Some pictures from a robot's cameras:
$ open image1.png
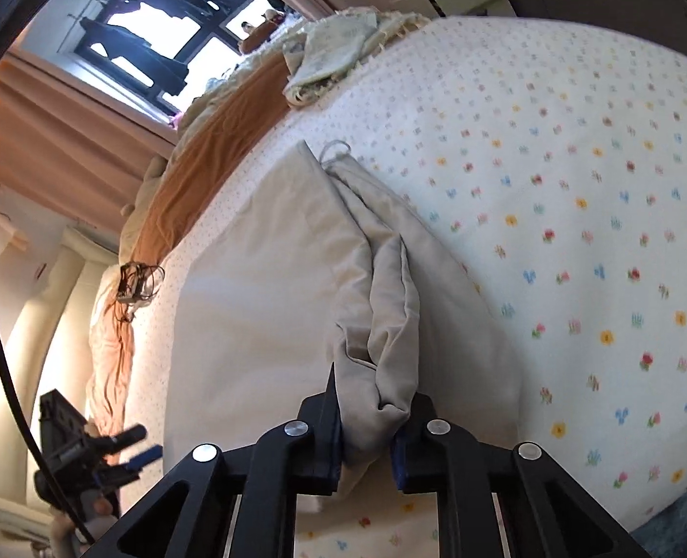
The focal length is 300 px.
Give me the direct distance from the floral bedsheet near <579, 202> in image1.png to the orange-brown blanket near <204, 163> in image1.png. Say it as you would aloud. nine hundred eleven millimetres
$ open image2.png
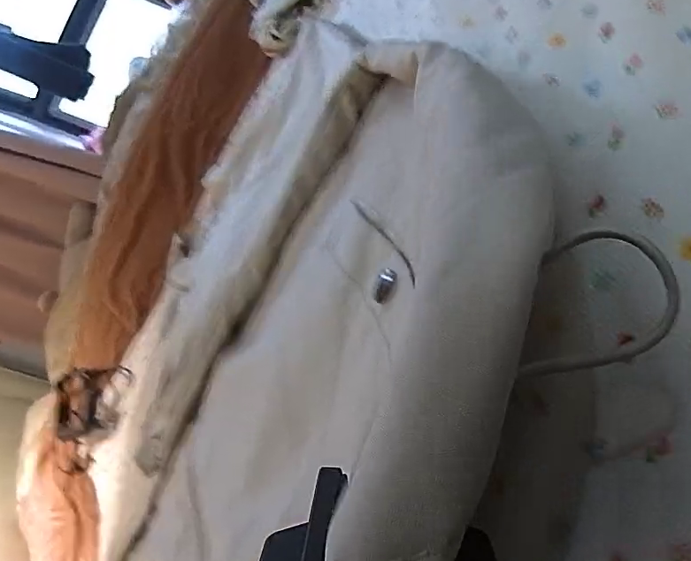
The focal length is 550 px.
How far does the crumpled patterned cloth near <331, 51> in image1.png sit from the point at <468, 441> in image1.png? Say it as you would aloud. seven hundred eighty-five millimetres
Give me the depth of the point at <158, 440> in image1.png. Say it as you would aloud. three hundred sixty-five millimetres
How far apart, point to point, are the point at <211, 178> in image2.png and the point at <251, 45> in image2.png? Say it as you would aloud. three hundred thirteen millimetres
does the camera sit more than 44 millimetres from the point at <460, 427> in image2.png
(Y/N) Y
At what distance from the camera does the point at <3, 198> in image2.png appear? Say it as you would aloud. one thousand five hundred seventy-four millimetres
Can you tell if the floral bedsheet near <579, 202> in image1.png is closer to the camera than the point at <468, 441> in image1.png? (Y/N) N
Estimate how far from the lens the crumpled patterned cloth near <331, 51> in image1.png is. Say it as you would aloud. five hundred seventy-four millimetres
